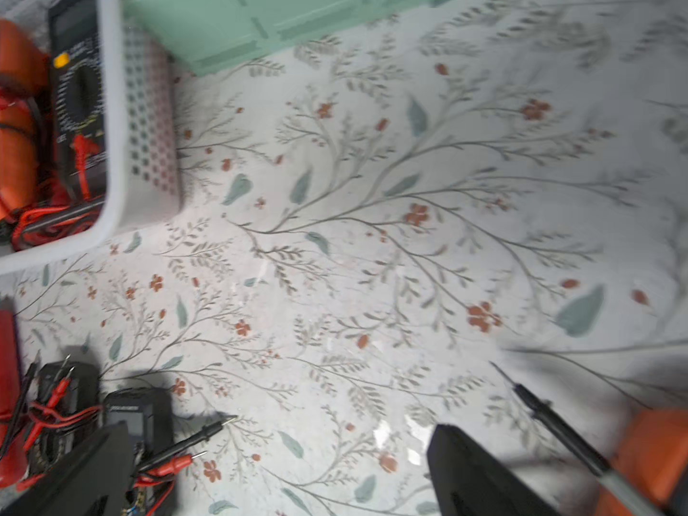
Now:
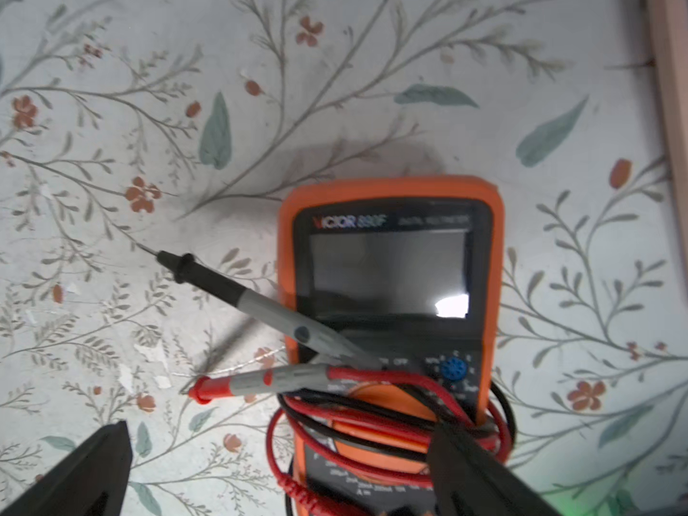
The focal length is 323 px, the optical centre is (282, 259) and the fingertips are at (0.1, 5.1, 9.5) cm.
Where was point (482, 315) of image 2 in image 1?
out of view
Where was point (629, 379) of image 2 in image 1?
out of view
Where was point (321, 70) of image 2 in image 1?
out of view
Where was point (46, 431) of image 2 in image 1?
[285, 428]
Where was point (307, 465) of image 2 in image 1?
out of view
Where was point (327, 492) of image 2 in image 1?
out of view
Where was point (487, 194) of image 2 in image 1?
out of view
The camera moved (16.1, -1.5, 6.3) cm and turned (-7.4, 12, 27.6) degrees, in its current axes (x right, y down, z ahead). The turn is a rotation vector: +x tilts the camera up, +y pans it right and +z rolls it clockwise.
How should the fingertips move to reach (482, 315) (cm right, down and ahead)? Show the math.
Same point in image 1: out of view, so can't triangulate
Depth by eye ~ 12.0 cm
Right of the camera ~ 7.5 cm
Down from the camera ~ 1.9 cm
Offset = (right, down, depth) - fingertips = (7.5, 1.9, 12.0) - (0.1, 5.1, 9.5) = (7.4, -3.2, 2.5) cm
Between the fingers? no
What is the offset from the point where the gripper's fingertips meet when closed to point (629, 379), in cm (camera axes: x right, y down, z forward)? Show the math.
Same point in image 1: out of view, so can't triangulate
Depth by eye ~ 15.4 cm
Right of the camera ~ 16.6 cm
Down from the camera ~ 5.4 cm
Offset = (right, down, depth) - fingertips = (16.6, 5.4, 15.4) - (0.1, 5.1, 9.5) = (16.5, 0.3, 5.9) cm
Between the fingers? no
